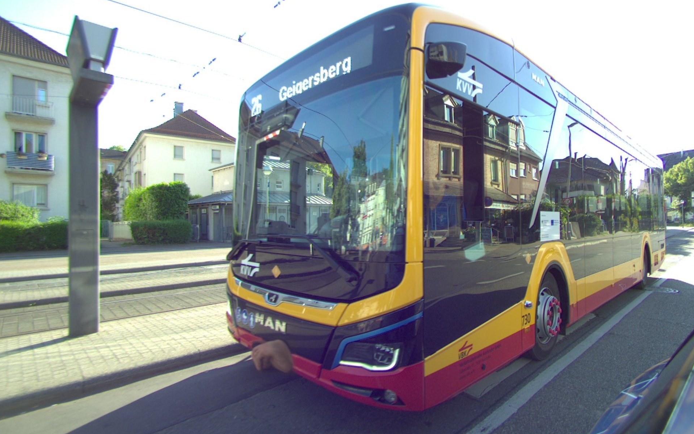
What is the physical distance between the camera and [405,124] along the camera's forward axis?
234 centimetres

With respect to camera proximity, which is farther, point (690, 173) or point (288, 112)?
point (690, 173)

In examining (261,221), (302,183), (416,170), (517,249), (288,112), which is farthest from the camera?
(302,183)

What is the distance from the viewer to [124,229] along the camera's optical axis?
23335mm

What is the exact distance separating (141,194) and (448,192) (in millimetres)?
25688

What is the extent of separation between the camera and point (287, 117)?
3.05 metres

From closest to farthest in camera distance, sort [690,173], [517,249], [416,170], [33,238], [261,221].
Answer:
[416,170], [517,249], [261,221], [33,238], [690,173]

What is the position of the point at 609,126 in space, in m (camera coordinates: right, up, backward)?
(4.06, 1.35, -5.60)

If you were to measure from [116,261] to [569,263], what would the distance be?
14.4 metres

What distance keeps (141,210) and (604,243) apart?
26241mm

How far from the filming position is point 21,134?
20.3 metres

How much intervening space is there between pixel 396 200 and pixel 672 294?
7805mm

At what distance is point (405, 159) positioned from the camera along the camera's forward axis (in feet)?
7.23

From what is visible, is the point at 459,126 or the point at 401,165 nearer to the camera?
the point at 401,165

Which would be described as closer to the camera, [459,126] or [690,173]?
[459,126]

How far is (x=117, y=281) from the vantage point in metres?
8.34

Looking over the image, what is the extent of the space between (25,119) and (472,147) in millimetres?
25891

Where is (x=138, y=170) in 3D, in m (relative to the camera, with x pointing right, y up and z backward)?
(-23.15, 5.00, -39.81)

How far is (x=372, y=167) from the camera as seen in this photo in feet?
15.5

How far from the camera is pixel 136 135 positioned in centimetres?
3798

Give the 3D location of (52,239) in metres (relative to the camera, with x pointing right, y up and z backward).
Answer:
(-14.27, -1.05, -17.38)

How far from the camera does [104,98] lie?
4.25 m

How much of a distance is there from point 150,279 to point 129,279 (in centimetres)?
47
